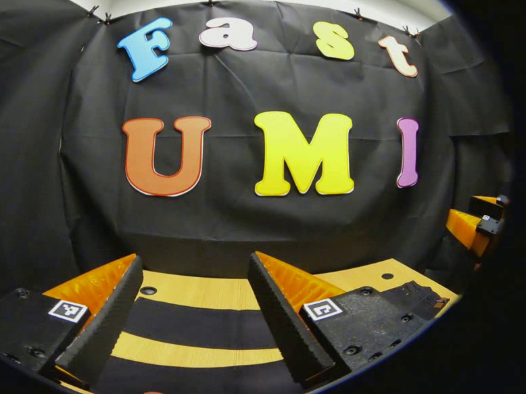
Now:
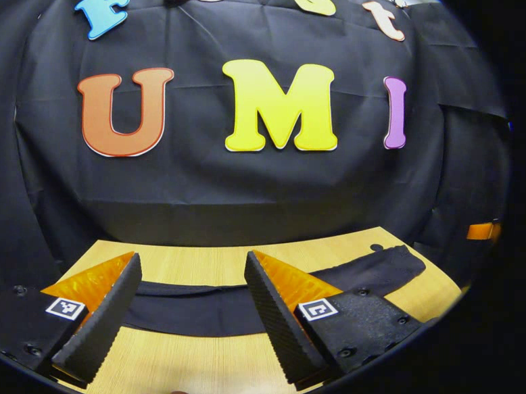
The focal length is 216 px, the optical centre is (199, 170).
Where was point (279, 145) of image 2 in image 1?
[302, 190]
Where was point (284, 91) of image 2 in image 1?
[308, 141]
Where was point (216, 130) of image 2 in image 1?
[247, 176]
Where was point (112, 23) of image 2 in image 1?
[154, 68]
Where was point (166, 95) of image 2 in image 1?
[204, 143]
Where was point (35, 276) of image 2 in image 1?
hidden
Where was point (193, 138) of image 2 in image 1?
[226, 183]
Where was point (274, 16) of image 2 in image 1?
[299, 65]
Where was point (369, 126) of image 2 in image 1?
[383, 168]
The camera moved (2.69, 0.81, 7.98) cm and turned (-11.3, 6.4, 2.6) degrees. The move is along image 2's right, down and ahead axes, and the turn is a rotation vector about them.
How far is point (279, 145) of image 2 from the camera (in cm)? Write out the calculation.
Same point in image 1: (302, 190)
Lens distortion: too large to triangulate
Depth by eye ≈ 57.2 cm
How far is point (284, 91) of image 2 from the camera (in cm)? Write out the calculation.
Same point in image 1: (308, 141)
Lens distortion: too large to triangulate
Depth by eye ≈ 54.1 cm
